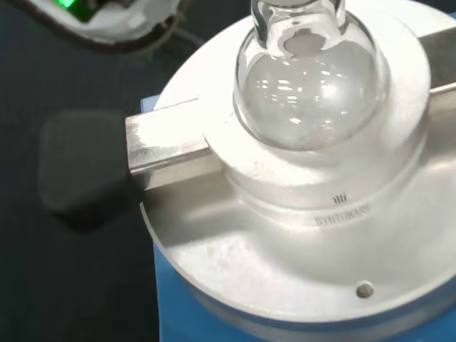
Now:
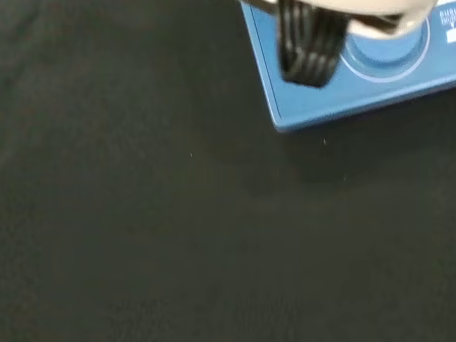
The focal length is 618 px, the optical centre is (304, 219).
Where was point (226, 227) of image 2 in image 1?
out of view
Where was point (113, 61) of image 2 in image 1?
out of view
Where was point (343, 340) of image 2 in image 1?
out of view
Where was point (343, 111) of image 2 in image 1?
out of view
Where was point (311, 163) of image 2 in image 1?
out of view
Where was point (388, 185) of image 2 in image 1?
out of view
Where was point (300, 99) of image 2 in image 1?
out of view
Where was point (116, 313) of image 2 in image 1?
out of view
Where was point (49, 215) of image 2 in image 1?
out of view
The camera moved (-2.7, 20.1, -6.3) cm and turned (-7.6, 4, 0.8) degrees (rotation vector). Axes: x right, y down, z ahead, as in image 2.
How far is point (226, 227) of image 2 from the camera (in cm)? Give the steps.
In image 1: out of view, so can't triangulate
Estimated depth ≈ 29.4 cm
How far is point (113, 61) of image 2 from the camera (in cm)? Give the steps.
In image 1: out of view, so can't triangulate
Estimated depth ≈ 32.9 cm
